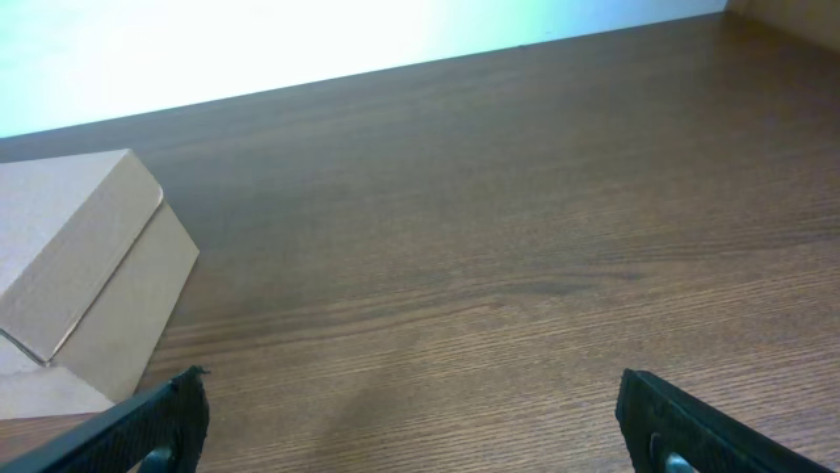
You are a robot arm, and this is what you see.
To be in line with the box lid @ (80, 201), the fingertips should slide 190 millimeters left.
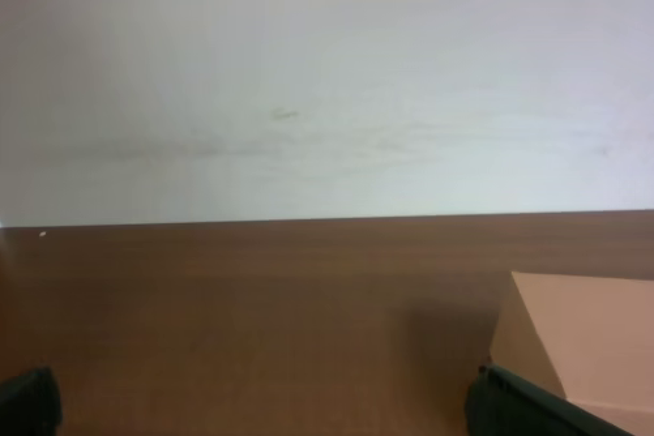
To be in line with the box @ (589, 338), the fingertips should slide 227 millimeters right.
